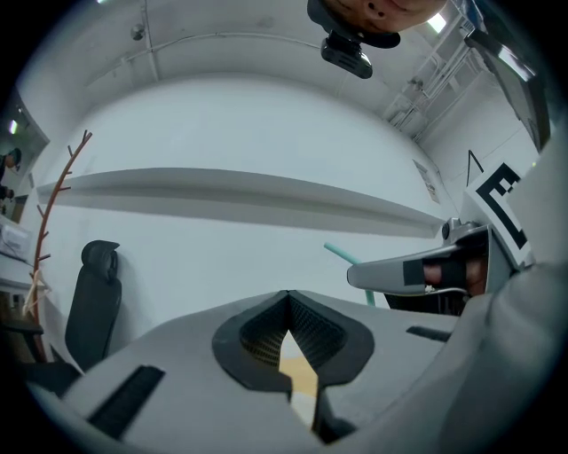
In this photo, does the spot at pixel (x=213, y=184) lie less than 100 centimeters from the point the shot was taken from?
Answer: Yes
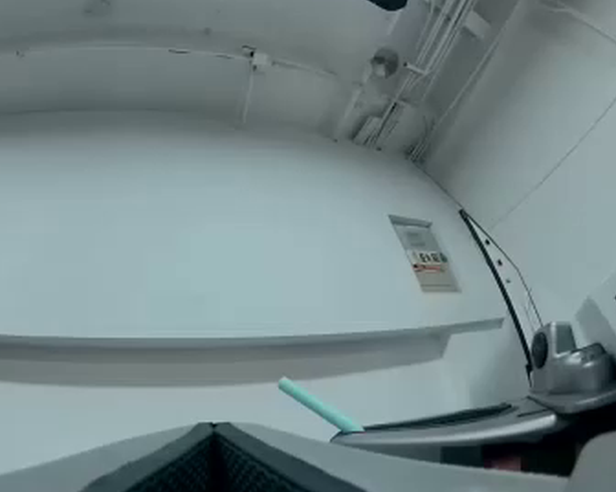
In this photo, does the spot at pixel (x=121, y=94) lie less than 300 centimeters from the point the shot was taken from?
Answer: Yes
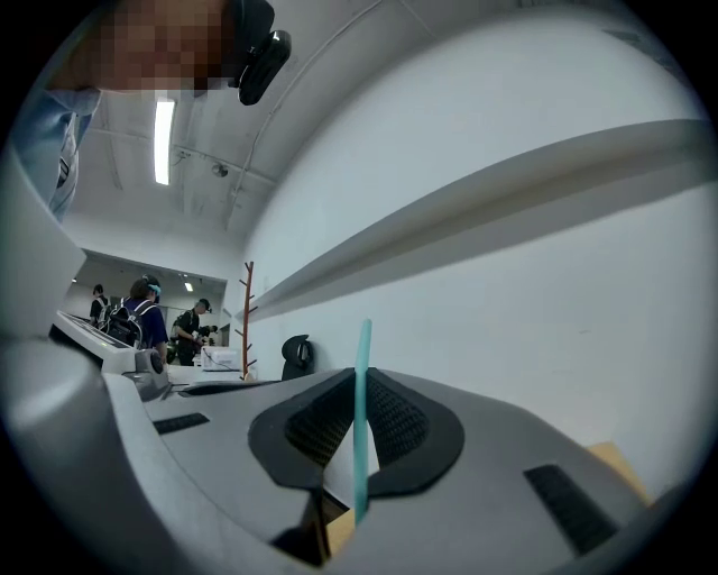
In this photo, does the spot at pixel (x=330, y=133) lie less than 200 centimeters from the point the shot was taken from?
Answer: Yes
